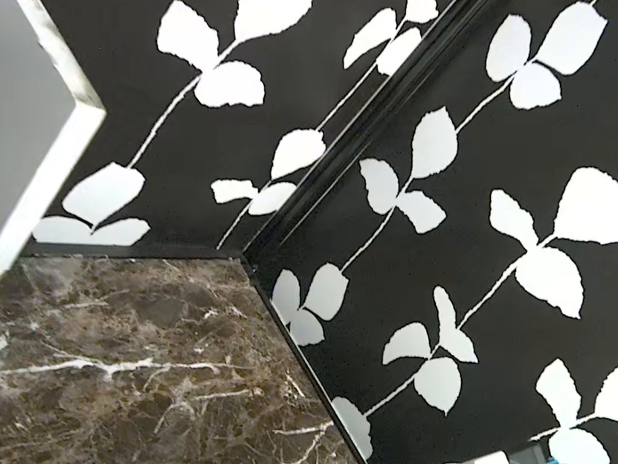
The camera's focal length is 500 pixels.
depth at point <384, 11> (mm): 667
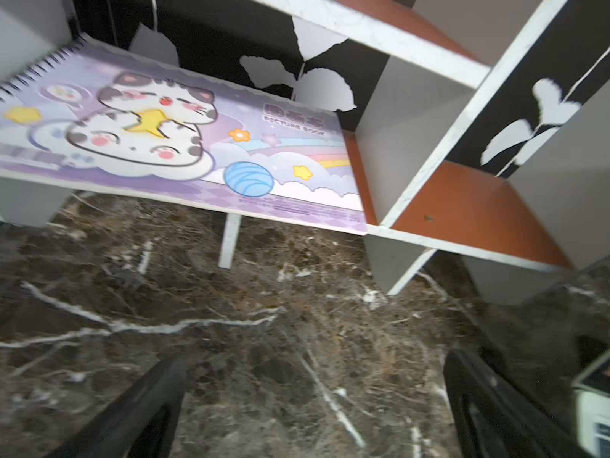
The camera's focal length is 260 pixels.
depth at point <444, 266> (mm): 407
